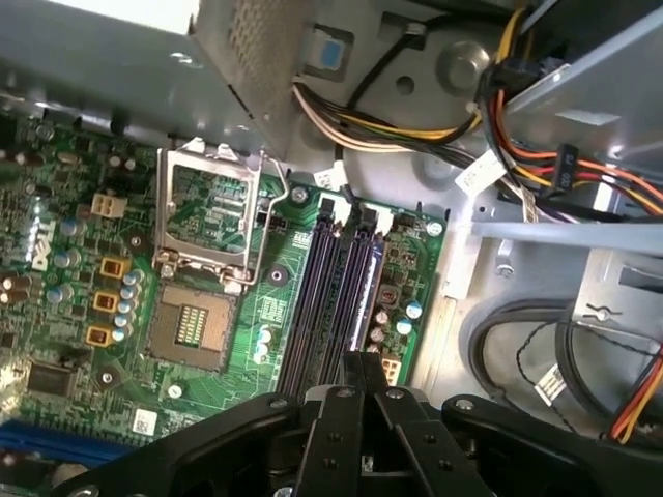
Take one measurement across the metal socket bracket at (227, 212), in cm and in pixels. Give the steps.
Actual span: about 5.4 cm
Edge pixels: (157, 206), (271, 217)
Span in pixels = sqrt((271 - 157)^2 + (217 - 206)^2) = 115 px
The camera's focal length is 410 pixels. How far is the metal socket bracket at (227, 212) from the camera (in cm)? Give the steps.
Distance from the camera = focal length * actual span / span in pixels = 410 * 5.4 / 115 = 19.3 cm
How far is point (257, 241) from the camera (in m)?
0.209
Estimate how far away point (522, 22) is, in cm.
17.7
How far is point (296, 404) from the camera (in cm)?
11.0
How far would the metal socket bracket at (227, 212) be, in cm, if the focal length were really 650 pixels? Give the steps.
Distance from the camera = focal length * actual span / span in pixels = 650 * 5.4 / 115 = 30.5 cm
